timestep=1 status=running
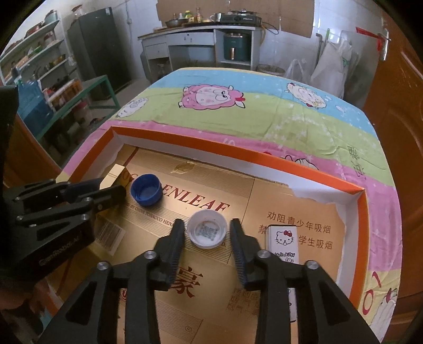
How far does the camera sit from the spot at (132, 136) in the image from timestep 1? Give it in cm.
The camera is 18 cm from the spot at (132, 136) in the image from timestep 1.
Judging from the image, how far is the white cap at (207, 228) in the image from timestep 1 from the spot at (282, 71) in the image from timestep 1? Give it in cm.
About 178 cm apart.
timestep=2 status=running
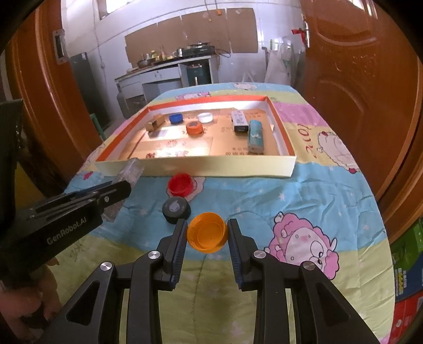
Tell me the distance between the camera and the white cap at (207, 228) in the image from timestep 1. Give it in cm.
It's 13 cm away.
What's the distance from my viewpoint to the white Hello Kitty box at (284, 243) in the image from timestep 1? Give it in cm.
Depth: 11 cm.
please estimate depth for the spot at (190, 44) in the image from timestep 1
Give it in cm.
Somewhere near 110 cm.
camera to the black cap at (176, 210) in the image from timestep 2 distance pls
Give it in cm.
Maybe 16 cm.
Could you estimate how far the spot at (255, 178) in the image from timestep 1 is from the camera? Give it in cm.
About 15 cm from the camera.
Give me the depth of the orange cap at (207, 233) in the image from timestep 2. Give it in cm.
Estimated at 11 cm.
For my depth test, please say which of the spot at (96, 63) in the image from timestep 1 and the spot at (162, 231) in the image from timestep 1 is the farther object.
Probably the spot at (96, 63) in the image from timestep 1.
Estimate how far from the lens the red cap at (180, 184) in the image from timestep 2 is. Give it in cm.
The red cap at (180, 184) in the image from timestep 2 sits about 20 cm away.
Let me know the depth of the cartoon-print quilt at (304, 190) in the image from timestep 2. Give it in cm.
Roughly 17 cm from the viewpoint.
